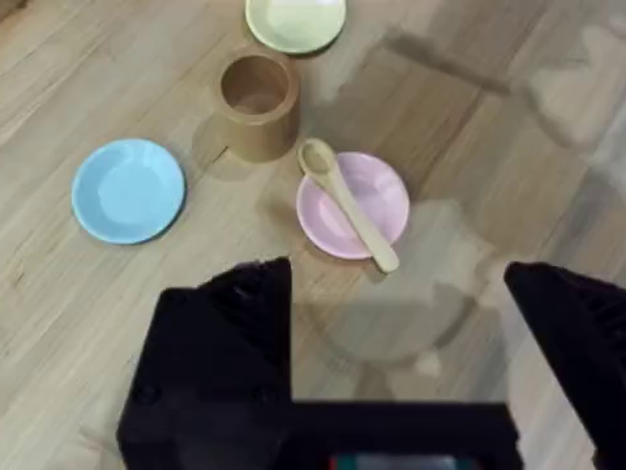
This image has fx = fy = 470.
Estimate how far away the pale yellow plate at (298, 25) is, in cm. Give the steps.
Actual span ≈ 7.3 cm
Opposite edges: (249, 27), (342, 27)
Apparent span = 342 − 249 = 93 px
Distance from the camera = focal length × actual span ÷ apparent span = 470 × 7.3 ÷ 93 = 36.9 cm
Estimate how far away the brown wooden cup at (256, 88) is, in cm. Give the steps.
Actual span ≈ 7.6 cm
Opposite edges: (256, 47), (256, 161)
Apparent span = 161 − 47 = 114 px
Distance from the camera = focal length × actual span ÷ apparent span = 470 × 7.6 ÷ 114 = 31.3 cm
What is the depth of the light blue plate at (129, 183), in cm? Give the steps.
Actual span ≈ 7.9 cm
Opposite edges: (72, 191), (184, 191)
Apparent span = 184 − 72 = 112 px
Distance from the camera = focal length × actual span ÷ apparent span = 470 × 7.9 ÷ 112 = 33.2 cm
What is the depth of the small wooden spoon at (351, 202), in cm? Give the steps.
Actual span ≈ 10.8 cm
Opposite edges: (304, 142), (399, 263)
Apparent span = √((399 − 304)² + (263 − 142)²) = 154 px
Distance from the camera = focal length × actual span ÷ apparent span = 470 × 10.8 ÷ 154 = 33.0 cm
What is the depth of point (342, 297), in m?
0.328
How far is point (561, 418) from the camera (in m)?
0.308
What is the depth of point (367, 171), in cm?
34.4
